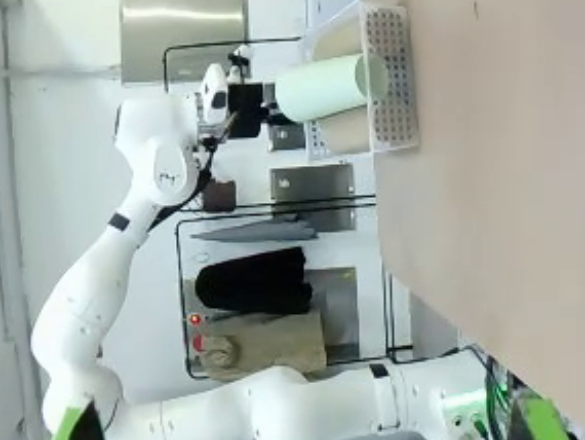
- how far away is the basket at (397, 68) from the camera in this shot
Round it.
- Maybe 100 cm.
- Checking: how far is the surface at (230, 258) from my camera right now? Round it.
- Looks like 431 cm.
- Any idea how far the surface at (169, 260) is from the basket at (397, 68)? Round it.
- 341 cm or so.
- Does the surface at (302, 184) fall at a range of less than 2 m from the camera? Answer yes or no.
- no
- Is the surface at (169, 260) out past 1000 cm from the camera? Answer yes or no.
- no
